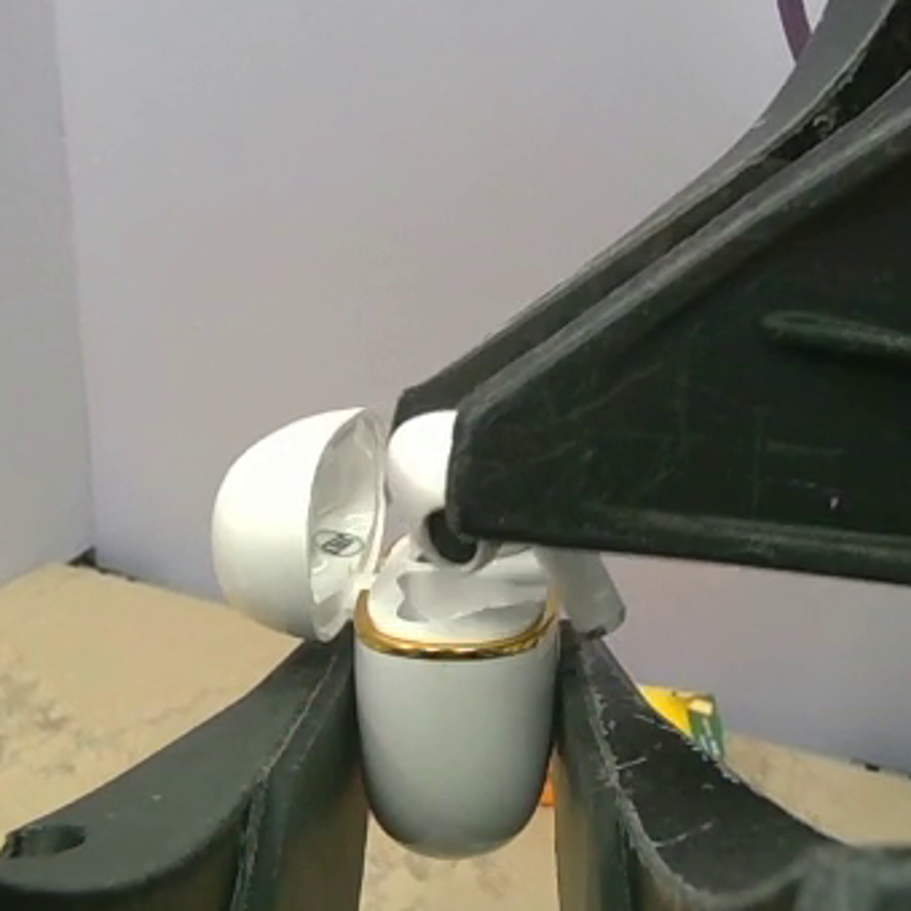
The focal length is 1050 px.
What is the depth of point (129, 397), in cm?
85.9
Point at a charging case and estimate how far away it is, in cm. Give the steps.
Location: (454, 644)
Opposite edges: (280, 430), (535, 804)
Apparent span = sqrt((535 - 280)^2 + (804 - 430)^2) = 453 px
Actual span ≈ 5.0 cm
Depth = focal length * actual span / apparent span = 1050 * 5.0 / 453 = 11.6 cm
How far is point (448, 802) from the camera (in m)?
0.112
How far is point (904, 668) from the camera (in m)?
0.707
